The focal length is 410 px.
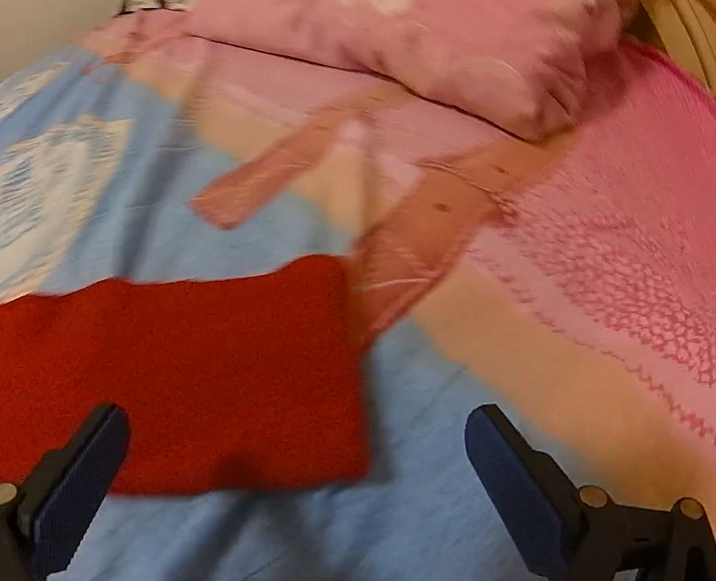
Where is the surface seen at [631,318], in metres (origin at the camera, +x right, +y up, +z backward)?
(0.136, -0.013, -0.168)

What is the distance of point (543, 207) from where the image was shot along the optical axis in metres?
0.21

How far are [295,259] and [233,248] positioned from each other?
3.8cm

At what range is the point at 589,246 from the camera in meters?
0.20

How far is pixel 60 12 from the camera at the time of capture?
3.965 ft

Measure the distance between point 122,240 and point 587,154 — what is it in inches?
12.41

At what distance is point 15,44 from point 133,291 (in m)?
2.08

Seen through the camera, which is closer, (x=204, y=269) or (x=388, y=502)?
(x=388, y=502)

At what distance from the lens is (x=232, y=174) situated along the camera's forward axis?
25.0cm

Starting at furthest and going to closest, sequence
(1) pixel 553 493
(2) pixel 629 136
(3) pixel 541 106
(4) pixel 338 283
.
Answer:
(2) pixel 629 136 → (3) pixel 541 106 → (4) pixel 338 283 → (1) pixel 553 493

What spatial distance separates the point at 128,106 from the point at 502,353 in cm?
41.4

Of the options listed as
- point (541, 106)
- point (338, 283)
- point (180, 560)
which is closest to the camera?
point (180, 560)

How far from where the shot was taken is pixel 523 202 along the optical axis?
0.713ft

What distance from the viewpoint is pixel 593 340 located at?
0.17m

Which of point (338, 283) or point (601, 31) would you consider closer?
point (338, 283)

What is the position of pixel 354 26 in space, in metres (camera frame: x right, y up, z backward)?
(0.005, 0.220, -0.292)

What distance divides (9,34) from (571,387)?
2271mm

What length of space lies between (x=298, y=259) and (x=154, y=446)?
10.8cm

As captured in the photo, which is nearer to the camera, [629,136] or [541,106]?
[541,106]

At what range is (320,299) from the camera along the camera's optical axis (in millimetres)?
175

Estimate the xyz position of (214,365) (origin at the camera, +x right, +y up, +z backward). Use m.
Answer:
(-0.059, -0.032, -0.161)

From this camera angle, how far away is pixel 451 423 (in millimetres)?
152

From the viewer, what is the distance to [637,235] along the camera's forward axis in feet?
0.66
